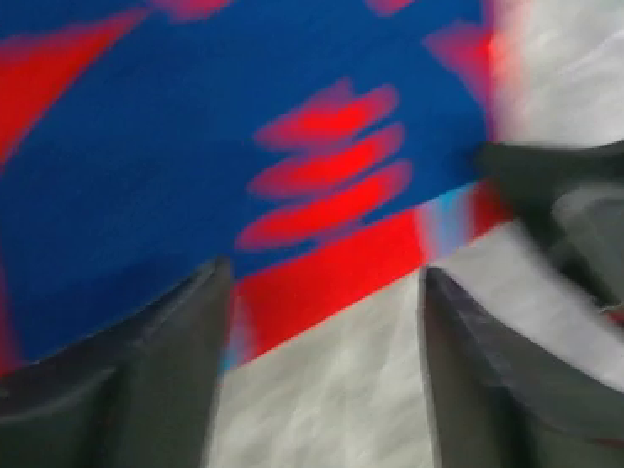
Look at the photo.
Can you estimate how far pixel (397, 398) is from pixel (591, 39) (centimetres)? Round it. 29 centimetres.
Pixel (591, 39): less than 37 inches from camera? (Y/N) Y.
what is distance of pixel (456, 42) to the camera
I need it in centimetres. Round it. 30 centimetres.
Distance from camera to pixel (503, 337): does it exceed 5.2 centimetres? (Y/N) Y.
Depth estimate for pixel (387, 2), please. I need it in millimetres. 265 millimetres.
